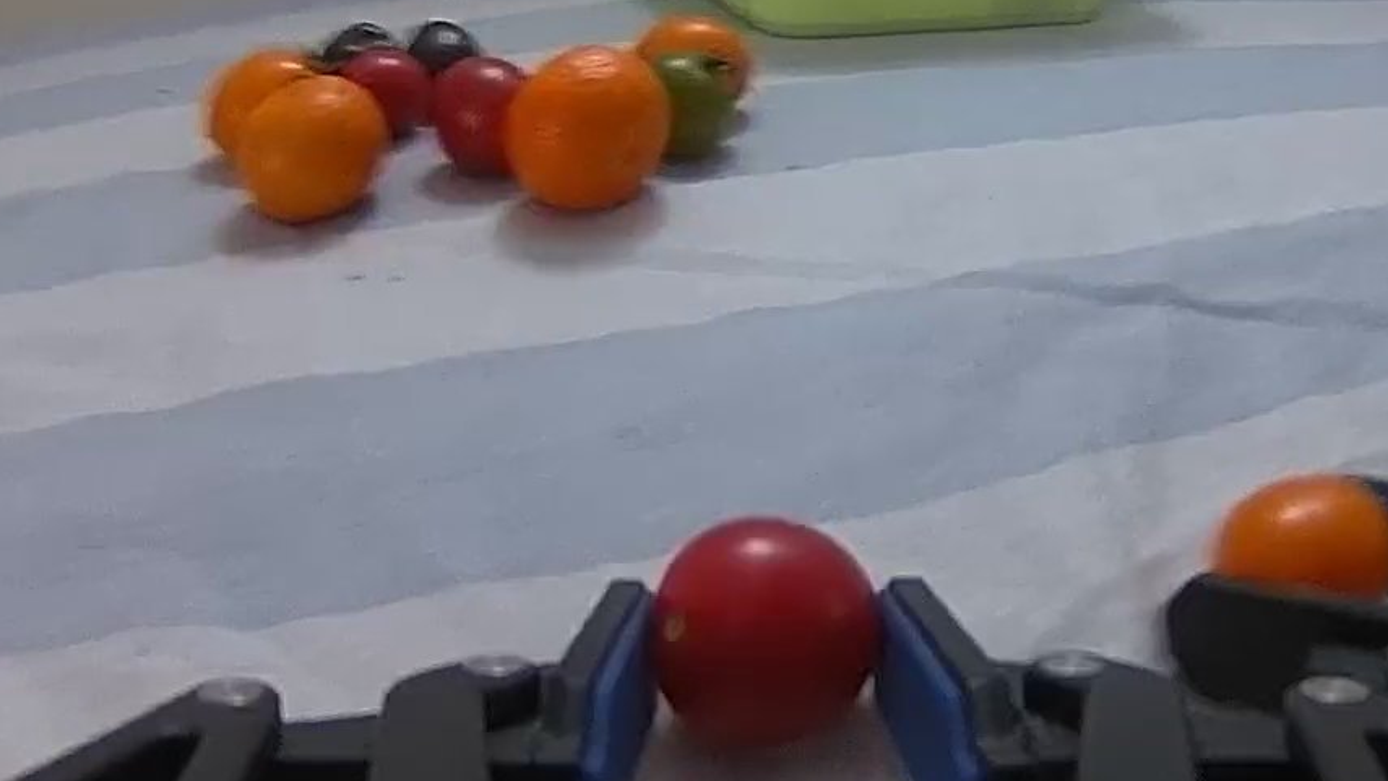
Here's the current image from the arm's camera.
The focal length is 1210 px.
Would the red tomato at pixel (767, 622) need a longer hook than the orange fruit at pixel (586, 132) to pull it in to the camera? No.
Were the two exactly the same model, which would appear tinier in this gripper's view, the red tomato at pixel (767, 622) or the orange fruit at pixel (586, 132)? The orange fruit.
